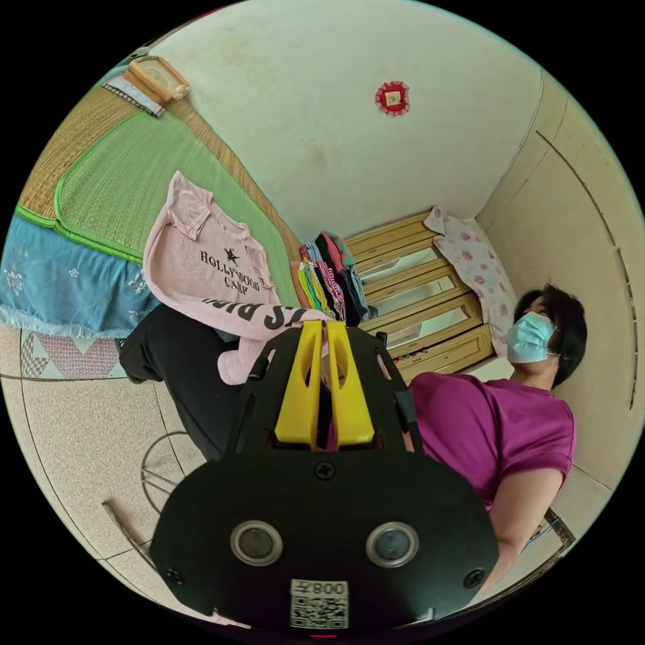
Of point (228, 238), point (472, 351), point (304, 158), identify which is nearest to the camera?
point (228, 238)

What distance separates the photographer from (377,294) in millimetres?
2610

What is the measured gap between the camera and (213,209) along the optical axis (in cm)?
69.9

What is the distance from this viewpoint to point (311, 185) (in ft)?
5.432

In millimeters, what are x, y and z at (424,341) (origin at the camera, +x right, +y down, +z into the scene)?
(1341, 186, 2332)

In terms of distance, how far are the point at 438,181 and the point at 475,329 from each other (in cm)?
213.3

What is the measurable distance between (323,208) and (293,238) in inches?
20.71

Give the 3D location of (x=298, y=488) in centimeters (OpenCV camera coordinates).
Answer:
(-0.8, 4.7, 4.3)

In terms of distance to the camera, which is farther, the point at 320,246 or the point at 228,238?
the point at 320,246

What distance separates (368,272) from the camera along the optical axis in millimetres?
2683

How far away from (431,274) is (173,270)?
288.9cm

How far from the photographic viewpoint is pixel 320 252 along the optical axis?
2.183 m

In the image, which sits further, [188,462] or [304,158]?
[304,158]

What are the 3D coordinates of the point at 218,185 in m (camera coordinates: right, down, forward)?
(-0.594, -0.792, 0.773)

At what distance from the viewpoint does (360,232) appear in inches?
108.54

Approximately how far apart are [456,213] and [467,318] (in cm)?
214.6

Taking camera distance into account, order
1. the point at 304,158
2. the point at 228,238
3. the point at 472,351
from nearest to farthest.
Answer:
1. the point at 228,238
2. the point at 304,158
3. the point at 472,351

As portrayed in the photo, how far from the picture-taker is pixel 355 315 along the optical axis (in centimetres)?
198.3

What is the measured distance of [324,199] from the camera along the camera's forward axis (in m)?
1.909

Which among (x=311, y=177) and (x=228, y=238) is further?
(x=311, y=177)

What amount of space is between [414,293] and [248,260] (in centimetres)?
231.6

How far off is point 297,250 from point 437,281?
1.992 m

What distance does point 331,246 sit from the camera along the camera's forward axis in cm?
215.1
